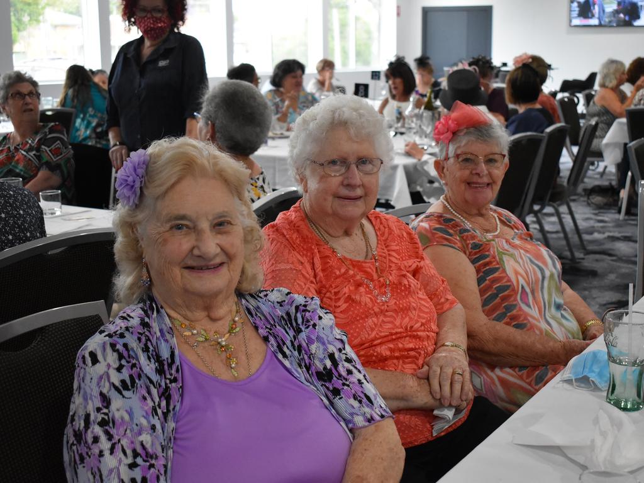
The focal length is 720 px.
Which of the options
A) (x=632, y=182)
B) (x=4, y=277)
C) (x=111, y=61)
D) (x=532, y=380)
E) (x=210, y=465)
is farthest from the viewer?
(x=111, y=61)

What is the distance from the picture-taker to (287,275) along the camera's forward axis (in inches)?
69.6

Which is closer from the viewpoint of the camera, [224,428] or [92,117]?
[224,428]

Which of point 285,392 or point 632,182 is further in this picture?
point 632,182

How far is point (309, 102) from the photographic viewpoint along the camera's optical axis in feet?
23.2

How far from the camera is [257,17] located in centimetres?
1263

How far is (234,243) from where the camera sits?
56.6 inches

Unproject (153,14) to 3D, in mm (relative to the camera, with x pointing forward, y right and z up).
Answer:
(3766, -881, 1187)

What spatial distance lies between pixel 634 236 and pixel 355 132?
4785mm

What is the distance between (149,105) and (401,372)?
2.59 metres

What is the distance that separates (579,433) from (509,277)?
93 centimetres

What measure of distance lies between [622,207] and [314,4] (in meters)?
8.83

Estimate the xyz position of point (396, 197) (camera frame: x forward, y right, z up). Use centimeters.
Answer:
(461, 48, 28)

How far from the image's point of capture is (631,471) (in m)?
1.16

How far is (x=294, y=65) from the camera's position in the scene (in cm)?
687

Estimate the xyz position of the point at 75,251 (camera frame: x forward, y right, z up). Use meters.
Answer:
(1.85, -0.63, -0.03)

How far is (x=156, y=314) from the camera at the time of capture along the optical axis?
1.38 metres

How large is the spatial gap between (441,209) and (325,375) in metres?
0.98

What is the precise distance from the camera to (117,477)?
1156 mm

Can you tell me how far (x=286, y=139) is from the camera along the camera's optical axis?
5.67 metres

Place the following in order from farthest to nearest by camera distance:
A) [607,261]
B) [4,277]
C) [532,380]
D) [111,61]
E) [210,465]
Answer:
[111,61] > [607,261] > [532,380] > [4,277] > [210,465]

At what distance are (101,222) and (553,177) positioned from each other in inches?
122

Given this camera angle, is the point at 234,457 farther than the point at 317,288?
No
